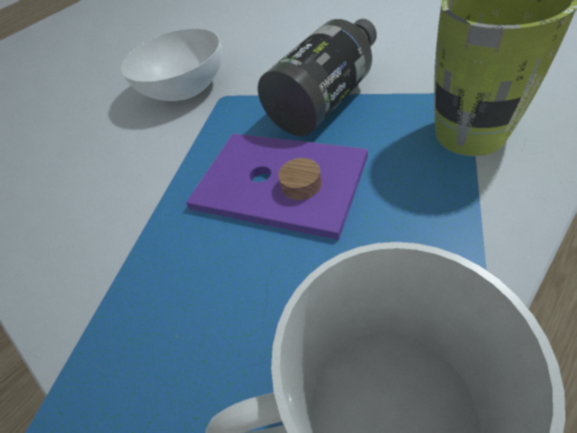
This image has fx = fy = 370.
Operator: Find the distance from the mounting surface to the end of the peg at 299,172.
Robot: Approximately 0.6 inches
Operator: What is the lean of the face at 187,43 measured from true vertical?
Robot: Approximately 22 deg
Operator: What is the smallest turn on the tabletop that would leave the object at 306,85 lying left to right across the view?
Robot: Approximately 53 deg
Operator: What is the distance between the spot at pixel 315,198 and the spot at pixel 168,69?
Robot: Approximately 11.7 inches
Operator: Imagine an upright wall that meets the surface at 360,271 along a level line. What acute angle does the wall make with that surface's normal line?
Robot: Approximately 90 deg
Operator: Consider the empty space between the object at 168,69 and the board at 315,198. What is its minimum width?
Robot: Approximately 3.2 inches
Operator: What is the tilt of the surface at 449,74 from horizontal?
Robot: Approximately 86 deg
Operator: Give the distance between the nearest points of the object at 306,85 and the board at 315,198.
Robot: Approximately 0.4 inches
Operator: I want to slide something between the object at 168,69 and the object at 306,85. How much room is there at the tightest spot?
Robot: Approximately 3.2 inches
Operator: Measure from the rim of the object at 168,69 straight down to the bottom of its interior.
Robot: Approximately 1.6 inches
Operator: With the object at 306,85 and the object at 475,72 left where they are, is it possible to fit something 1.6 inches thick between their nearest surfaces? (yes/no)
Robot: Yes
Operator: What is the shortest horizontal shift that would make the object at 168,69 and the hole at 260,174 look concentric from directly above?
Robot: Approximately 8.0 inches
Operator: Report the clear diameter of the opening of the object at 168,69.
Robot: Approximately 4.4 inches
